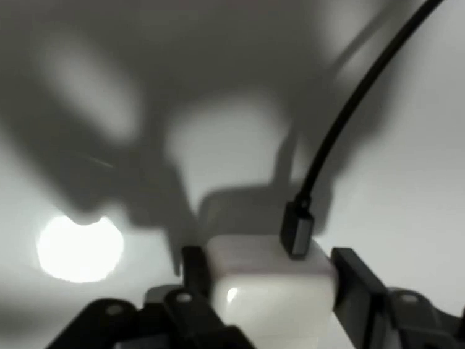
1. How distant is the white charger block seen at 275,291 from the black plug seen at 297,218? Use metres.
0.025
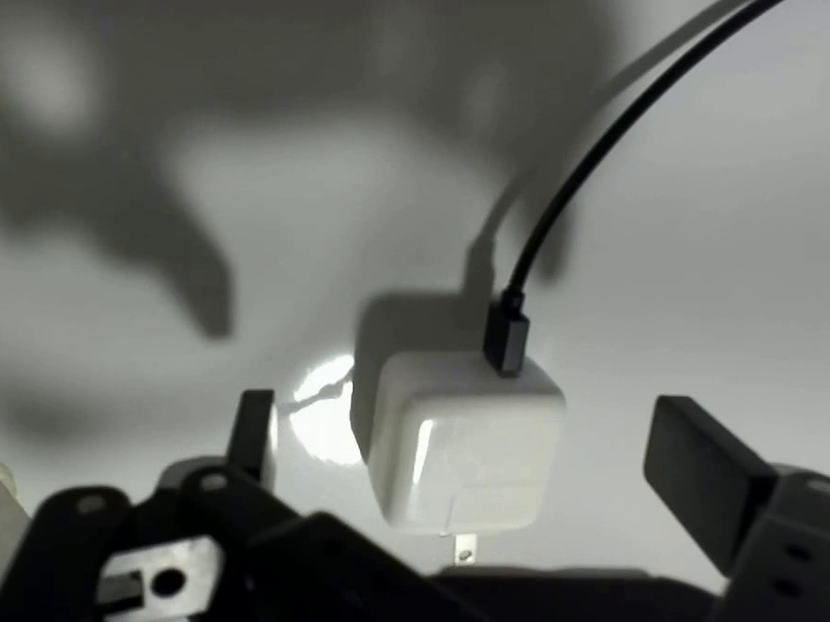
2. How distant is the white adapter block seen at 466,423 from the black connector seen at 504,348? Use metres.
0.022
